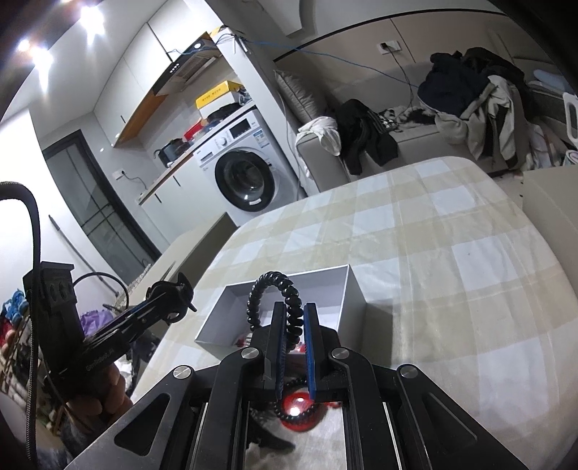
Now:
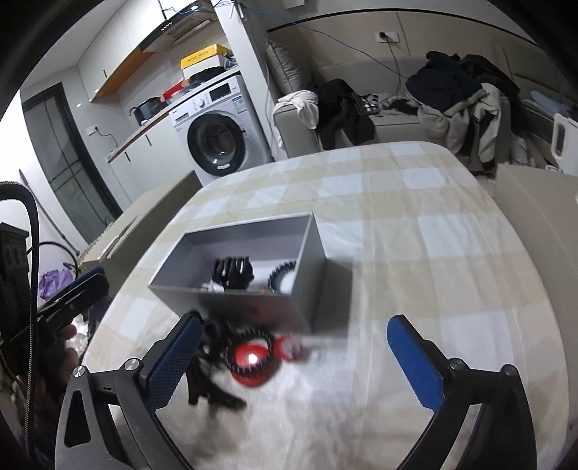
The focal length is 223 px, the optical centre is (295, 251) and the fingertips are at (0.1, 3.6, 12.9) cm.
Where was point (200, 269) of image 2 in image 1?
[244, 319]
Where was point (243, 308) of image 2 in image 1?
[289, 363]
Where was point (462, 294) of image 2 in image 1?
[499, 325]
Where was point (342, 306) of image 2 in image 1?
[384, 350]
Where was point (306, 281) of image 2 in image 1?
[349, 328]
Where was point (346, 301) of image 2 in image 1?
[388, 346]
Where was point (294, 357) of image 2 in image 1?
[339, 403]
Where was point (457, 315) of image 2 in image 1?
[493, 349]
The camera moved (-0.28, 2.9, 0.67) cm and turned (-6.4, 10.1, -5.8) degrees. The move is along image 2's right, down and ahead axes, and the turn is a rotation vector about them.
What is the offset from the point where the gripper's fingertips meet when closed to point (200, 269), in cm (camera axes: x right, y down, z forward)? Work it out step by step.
In image 1: (244, 319)
Lens distortion: too large to triangulate
Depth ≈ 29.8 cm
Right of the camera ≈ -13.7 cm
Down from the camera ≈ 2.6 cm
From the fingertips = (right, down, depth) − fingertips = (-13.7, 2.6, 29.8) − (0.1, 3.6, 12.9) = (-13.8, -1.0, 16.9) cm
Between the fingers? no
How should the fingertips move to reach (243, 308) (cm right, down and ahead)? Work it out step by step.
In image 1: (289, 363)
Lens distortion: too large to triangulate
Depth ≈ 18.4 cm
Right of the camera ≈ -4.5 cm
Down from the camera ≈ 5.0 cm
From the fingertips = (right, down, depth) − fingertips = (-4.5, 5.0, 18.4) − (0.1, 3.6, 12.9) = (-4.6, 1.4, 5.5) cm
Between the fingers? no
